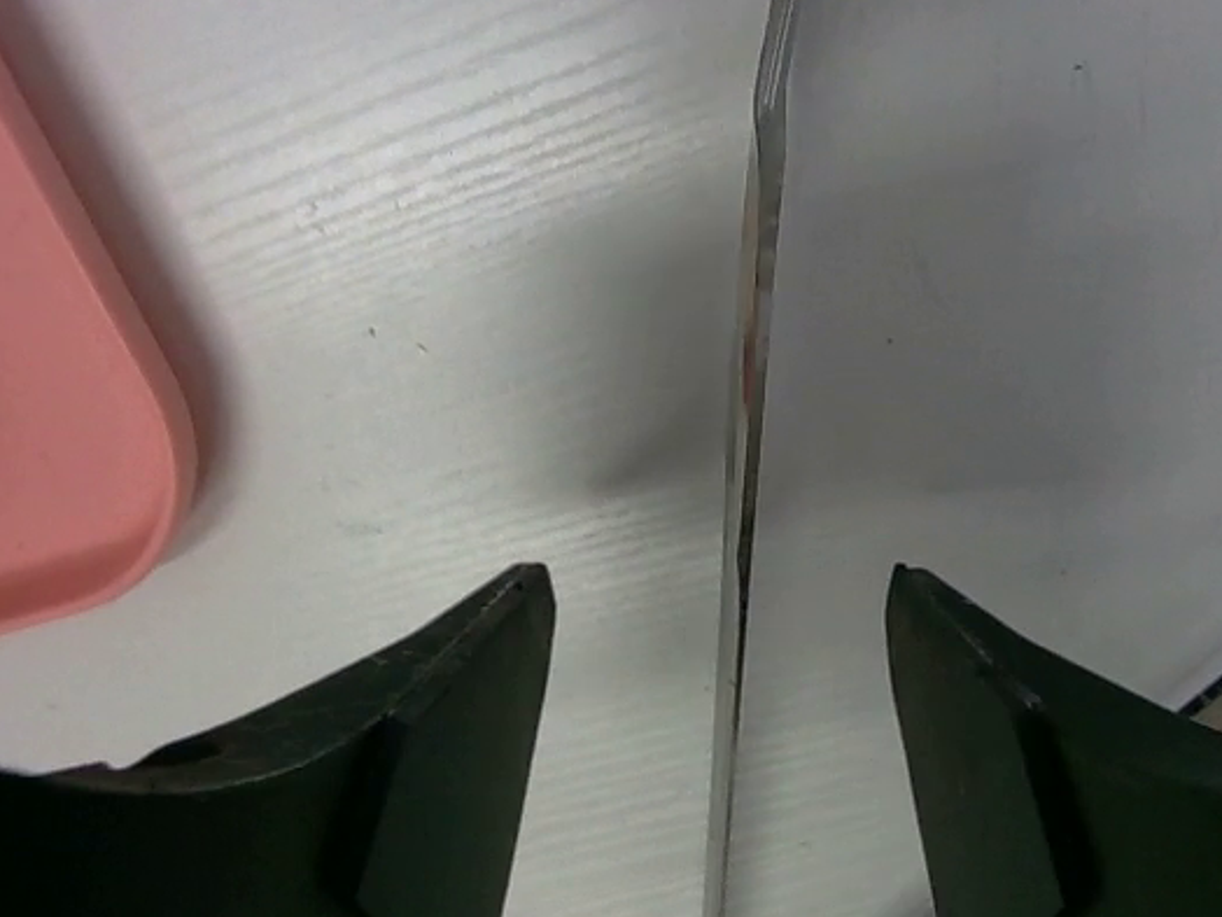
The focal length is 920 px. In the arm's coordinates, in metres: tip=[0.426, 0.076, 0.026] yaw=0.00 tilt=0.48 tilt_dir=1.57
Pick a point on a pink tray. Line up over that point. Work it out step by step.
Pink tray: pixel (82, 418)
Going straight down, the gripper lands at: (716, 524)
Error right in the image ≈ -0.111 m
Error up in the image ≈ 0.023 m
Image right, in the arm's axes = (cos(yaw), sin(yaw)) = (cos(0.00), sin(0.00)) = (1.000, 0.000)
Image up, in the arm's axes = (-sin(yaw), cos(yaw)) = (0.000, 1.000)
Move = error right × image right + error up × image up = -0.111 × (1.000, 0.000) + 0.023 × (0.000, 1.000) = (-0.111, 0.023) m
New position = tip + move = (0.426, 0.076) + (-0.111, 0.023) = (0.315, 0.099) m
Distance to move = √((-0.111)² + 0.023²) = 0.113 m
Lined up already (within 0.02 m)? 0.113 ≥ 0.02, so no
